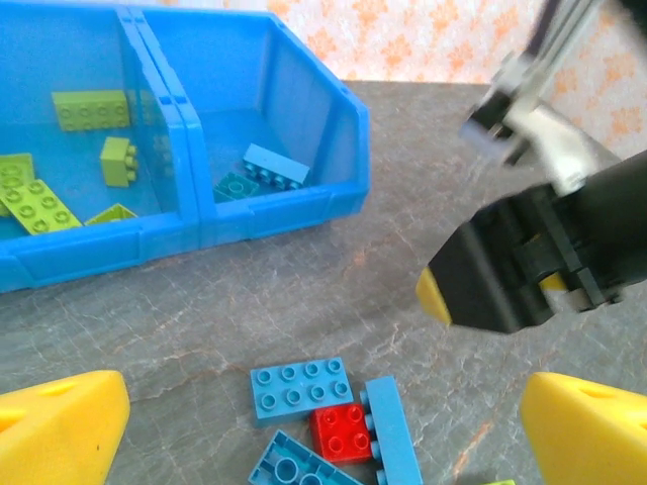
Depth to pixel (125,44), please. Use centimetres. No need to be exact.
35

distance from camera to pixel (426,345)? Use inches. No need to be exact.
13

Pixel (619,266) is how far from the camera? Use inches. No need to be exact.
7

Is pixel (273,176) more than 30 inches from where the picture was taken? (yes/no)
No.

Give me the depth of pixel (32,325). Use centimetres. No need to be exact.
26

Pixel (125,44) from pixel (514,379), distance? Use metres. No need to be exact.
0.44

